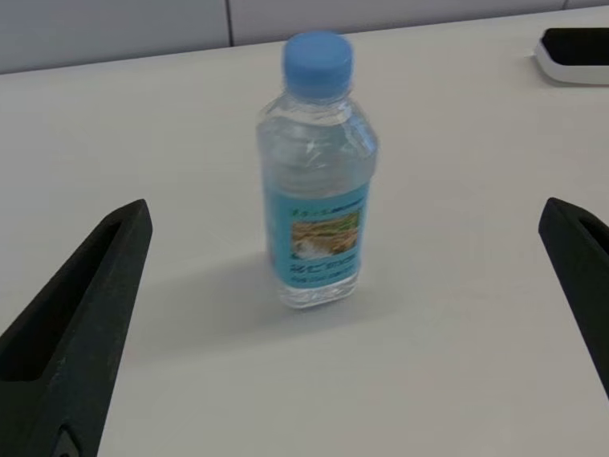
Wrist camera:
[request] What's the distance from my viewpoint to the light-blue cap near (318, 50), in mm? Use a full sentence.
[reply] The light-blue cap near (318, 50) has a depth from the camera of 232 millimetres.
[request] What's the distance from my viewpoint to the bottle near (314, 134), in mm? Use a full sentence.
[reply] The bottle near (314, 134) has a depth from the camera of 247 millimetres.
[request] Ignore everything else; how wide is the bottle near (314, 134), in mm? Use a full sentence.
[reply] The span of the bottle near (314, 134) from edge to edge is 58 millimetres.
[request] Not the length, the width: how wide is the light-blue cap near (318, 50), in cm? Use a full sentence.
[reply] A gripper closing on the light-blue cap near (318, 50) needs an opening of about 3.1 centimetres.
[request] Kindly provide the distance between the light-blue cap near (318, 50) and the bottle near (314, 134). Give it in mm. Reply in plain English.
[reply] Straight-line distance, the light-blue cap near (318, 50) to the bottle near (314, 134): 38 millimetres.
